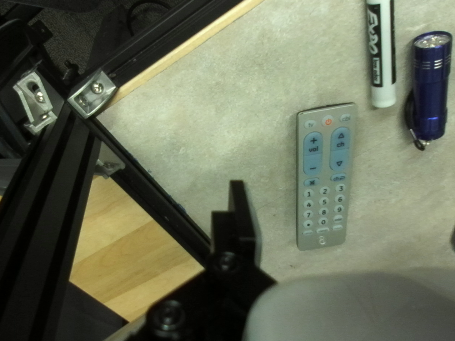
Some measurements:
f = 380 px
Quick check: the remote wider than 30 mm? yes
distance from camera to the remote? 335 mm
